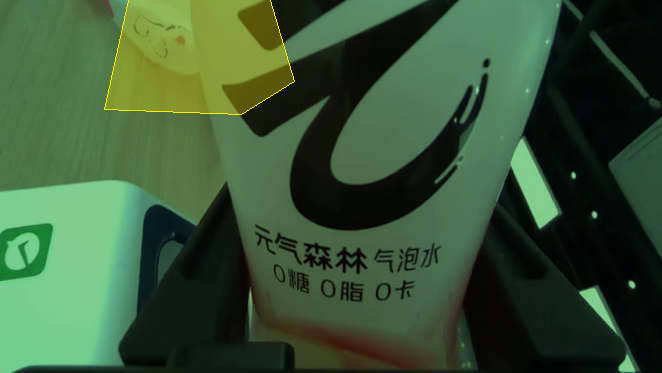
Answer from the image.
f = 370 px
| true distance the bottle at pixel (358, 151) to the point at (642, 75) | 3.517 metres |
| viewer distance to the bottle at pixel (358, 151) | 0.060 metres |
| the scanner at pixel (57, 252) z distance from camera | 0.110 metres |
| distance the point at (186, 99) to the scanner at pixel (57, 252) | 0.280 metres |
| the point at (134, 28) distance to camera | 0.242 metres |
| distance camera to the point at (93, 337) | 0.099 metres |
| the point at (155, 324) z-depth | 0.068 metres |
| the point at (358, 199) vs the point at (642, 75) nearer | The point at (358, 199) |
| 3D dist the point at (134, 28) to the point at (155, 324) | 0.239 metres |
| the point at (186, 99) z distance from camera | 0.361 metres |
